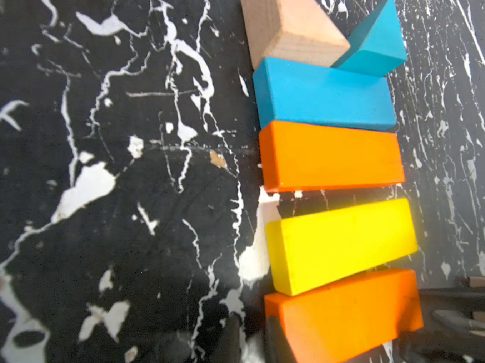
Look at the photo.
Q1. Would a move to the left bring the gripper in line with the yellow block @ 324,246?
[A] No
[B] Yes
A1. A

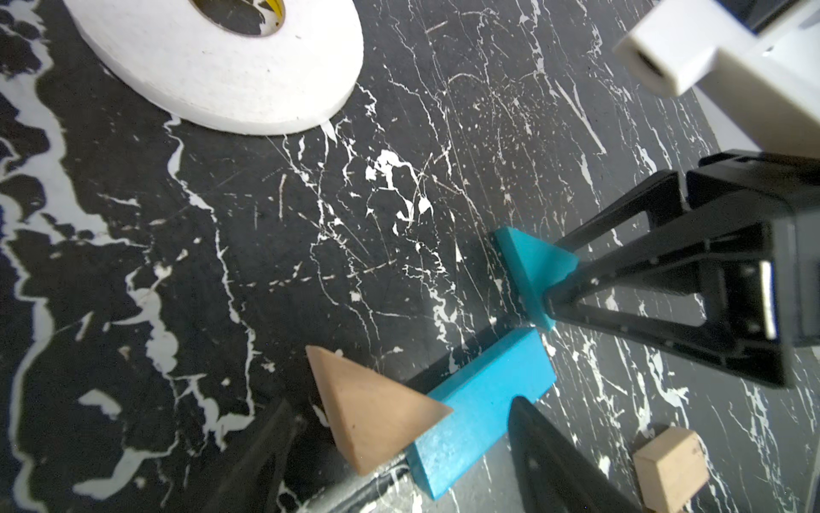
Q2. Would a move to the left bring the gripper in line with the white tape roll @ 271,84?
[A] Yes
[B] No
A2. A

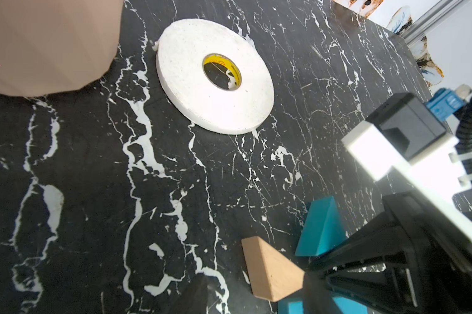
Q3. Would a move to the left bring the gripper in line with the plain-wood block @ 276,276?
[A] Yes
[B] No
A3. B

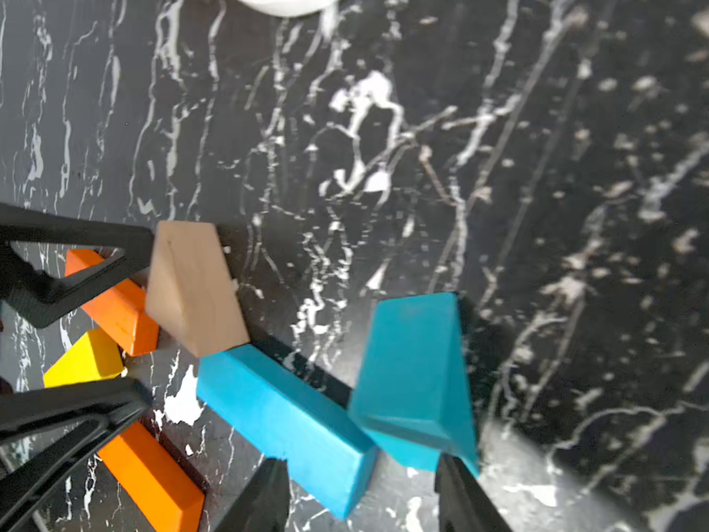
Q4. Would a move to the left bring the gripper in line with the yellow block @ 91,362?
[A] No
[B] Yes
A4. B

